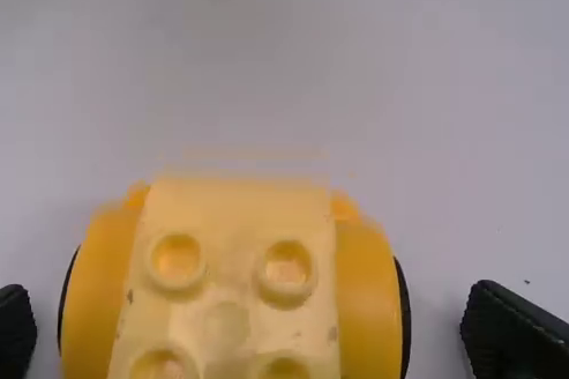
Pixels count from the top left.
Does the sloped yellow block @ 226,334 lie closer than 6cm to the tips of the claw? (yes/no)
Yes
